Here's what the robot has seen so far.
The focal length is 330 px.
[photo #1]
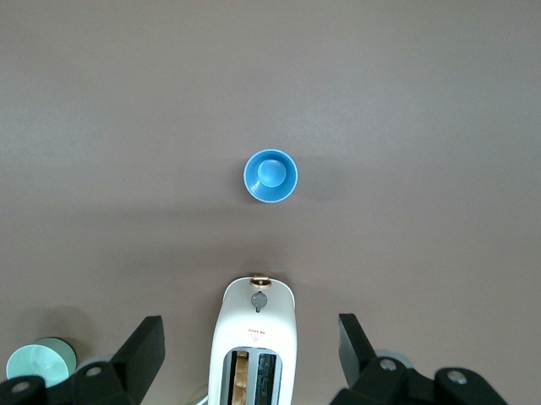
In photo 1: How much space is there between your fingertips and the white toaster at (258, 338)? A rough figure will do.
~35 centimeters

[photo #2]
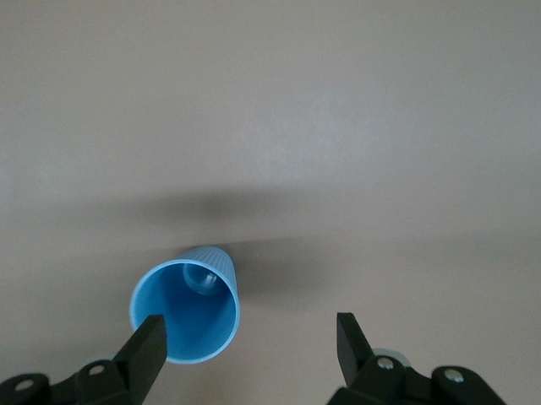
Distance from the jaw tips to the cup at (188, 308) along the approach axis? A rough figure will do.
~15 centimeters

